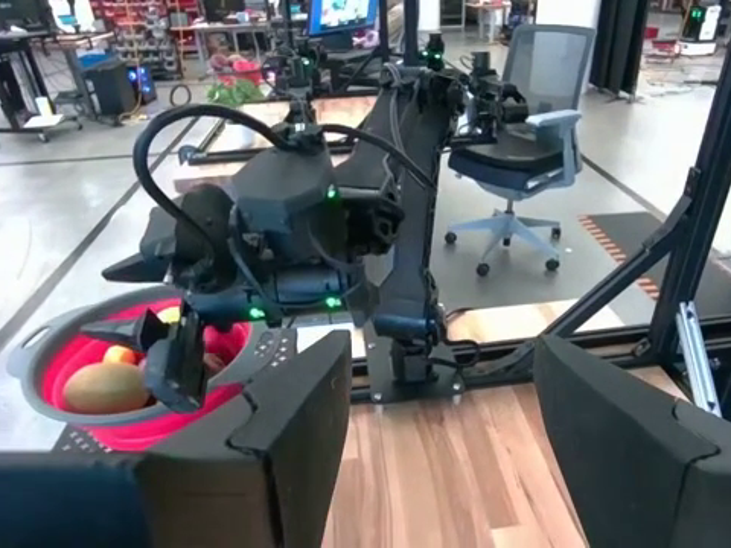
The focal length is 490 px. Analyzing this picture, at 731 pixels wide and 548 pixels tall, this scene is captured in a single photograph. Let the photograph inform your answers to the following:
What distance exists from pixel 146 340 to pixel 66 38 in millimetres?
6154

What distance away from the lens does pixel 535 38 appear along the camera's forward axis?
8.177ft

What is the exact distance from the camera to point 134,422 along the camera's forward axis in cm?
40.0

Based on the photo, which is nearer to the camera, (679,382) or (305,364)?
(305,364)

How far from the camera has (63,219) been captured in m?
3.76

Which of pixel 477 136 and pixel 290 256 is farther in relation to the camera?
pixel 477 136

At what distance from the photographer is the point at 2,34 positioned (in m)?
5.07

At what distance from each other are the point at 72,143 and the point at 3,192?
1.24 meters

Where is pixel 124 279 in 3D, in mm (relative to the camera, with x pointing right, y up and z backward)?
(-201, -5, -428)

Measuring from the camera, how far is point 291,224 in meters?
0.32

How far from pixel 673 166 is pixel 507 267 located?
2214 mm

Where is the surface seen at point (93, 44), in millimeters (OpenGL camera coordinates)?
(-2908, 2462, -5527)

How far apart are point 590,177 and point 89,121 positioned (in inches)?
216.25

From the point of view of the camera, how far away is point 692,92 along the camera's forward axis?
18.353ft

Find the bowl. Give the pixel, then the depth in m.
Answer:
(51,329), 0.502 m

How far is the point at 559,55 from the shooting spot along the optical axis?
94.96 inches

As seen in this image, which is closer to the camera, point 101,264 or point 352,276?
point 352,276

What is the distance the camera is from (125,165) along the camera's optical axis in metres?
4.80
